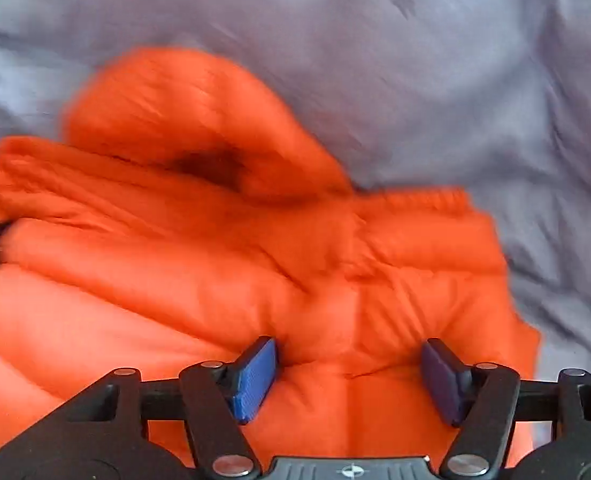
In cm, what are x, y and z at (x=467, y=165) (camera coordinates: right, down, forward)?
(9.6, -4.3, 21.1)

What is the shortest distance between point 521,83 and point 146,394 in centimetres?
21.3

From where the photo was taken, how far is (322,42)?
0.614 feet

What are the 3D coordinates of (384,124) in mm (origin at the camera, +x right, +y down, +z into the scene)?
(46, -62, 205)

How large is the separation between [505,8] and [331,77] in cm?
9.7

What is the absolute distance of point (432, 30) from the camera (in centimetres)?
16.9

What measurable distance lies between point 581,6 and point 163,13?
22.1 centimetres

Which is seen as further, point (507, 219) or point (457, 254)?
point (507, 219)

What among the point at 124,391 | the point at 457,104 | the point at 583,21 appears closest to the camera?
the point at 124,391

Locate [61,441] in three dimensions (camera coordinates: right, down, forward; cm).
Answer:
(-4.5, 3.6, 5.9)

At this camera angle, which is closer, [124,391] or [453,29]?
[124,391]

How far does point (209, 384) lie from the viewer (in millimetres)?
88

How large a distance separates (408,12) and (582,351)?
0.212 metres

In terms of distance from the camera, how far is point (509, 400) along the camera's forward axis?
71 mm

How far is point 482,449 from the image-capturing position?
0.184 ft

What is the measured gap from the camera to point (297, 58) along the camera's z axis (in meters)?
0.195

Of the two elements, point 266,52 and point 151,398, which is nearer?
point 151,398

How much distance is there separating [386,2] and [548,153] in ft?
0.399

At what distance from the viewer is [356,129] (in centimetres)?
21.0

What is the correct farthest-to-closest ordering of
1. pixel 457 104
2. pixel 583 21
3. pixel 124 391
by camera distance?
pixel 457 104 > pixel 583 21 > pixel 124 391

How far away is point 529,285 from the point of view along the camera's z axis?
218 millimetres

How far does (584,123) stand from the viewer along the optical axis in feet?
0.525

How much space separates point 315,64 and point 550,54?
0.123 m
